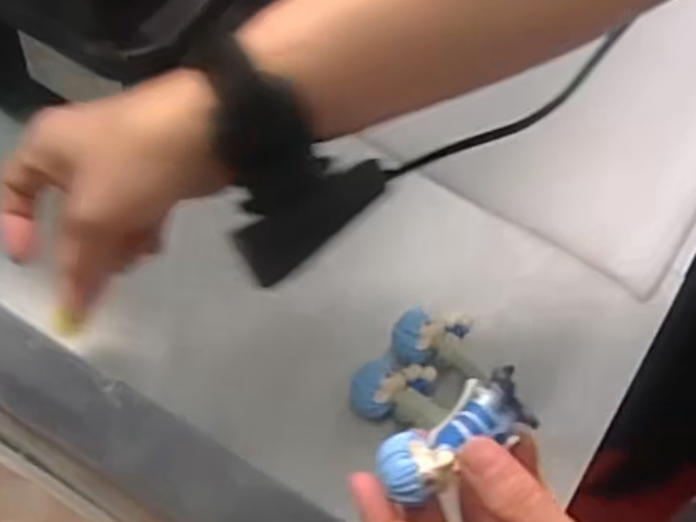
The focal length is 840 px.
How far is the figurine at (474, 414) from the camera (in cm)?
32.0
